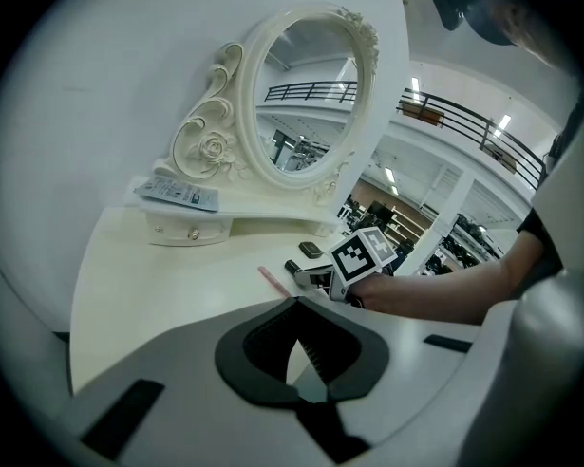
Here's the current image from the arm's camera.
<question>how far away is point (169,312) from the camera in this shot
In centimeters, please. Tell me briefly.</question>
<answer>The camera sees point (169,312) at a depth of 15 cm.</answer>
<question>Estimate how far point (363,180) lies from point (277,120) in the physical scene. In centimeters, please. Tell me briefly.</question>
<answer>From point (277,120) to point (363,180) it is 373 cm.</answer>
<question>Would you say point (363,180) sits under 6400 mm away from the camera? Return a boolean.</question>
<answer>true</answer>
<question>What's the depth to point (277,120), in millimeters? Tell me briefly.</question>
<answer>The distance from the camera to point (277,120) is 4263 mm.</answer>
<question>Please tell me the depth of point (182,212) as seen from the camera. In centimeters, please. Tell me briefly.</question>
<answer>The distance from the camera to point (182,212) is 21 cm.</answer>
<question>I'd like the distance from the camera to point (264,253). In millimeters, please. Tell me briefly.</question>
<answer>Measured from the camera, point (264,253) is 368 mm away.</answer>
